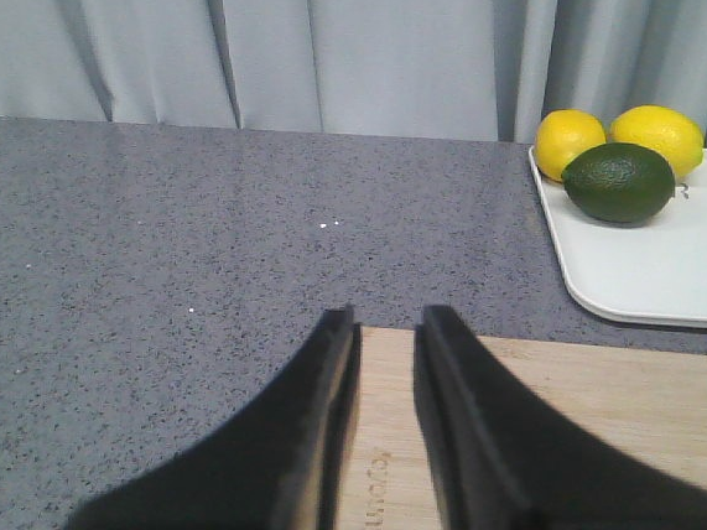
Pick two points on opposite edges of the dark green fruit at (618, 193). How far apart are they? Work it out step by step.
True size ≈ 6.4 cm
Edges: (618, 143), (618, 222)
Size in the image = 222 - 143 = 79 px
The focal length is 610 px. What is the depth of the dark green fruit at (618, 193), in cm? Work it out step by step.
Distance from the camera = focal length × true size / size in the image = 610 × 6.4 / 79 = 49.4 cm
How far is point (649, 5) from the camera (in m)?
0.63
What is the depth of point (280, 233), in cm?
49.3
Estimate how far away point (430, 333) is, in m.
0.11
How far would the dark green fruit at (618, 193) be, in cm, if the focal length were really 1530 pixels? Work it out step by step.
Distance from the camera = focal length × true size / size in the image = 1530 × 6.4 / 79 = 123.9 cm
